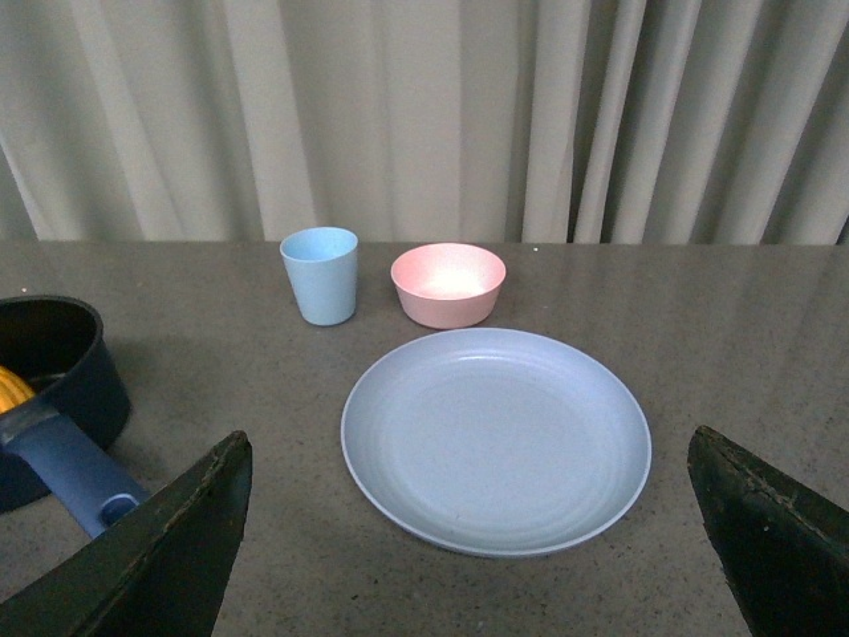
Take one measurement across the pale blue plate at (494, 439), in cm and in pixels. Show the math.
True span ≈ 22.1 cm
Edges: (339, 434), (652, 450)
Span in pixels = √((652 − 339)² + (450 − 434)²) = 313 px
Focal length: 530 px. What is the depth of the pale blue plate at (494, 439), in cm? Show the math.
Distance from the camera = focal length × true span ÷ span in pixels = 530 × 22.1 ÷ 313 = 37.4 cm
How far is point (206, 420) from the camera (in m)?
0.439
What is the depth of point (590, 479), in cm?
37.2
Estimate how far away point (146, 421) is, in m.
0.438
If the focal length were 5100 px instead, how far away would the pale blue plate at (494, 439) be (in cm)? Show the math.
Distance from the camera = focal length × true span ÷ span in pixels = 5100 × 22.1 ÷ 313 = 360.1 cm
